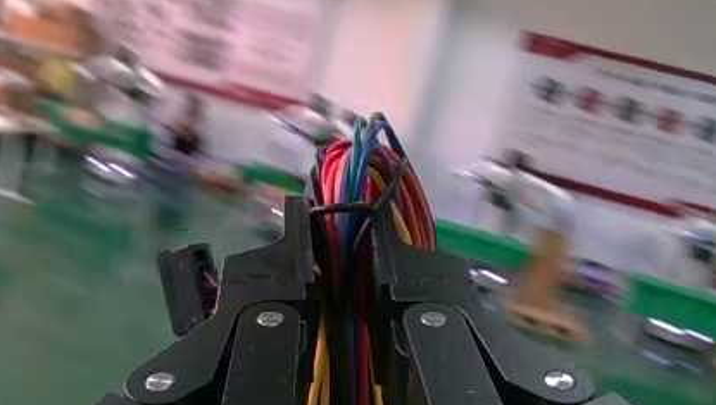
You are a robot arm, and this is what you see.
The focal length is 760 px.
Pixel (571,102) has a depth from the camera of 662 centimeters.
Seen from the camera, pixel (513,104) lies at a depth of 669 centimeters.
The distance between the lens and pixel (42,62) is 645 centimeters.
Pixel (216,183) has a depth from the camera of 705 centimeters.
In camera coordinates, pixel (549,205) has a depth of 600 centimeters.
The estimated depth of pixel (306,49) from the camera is 688 centimeters.
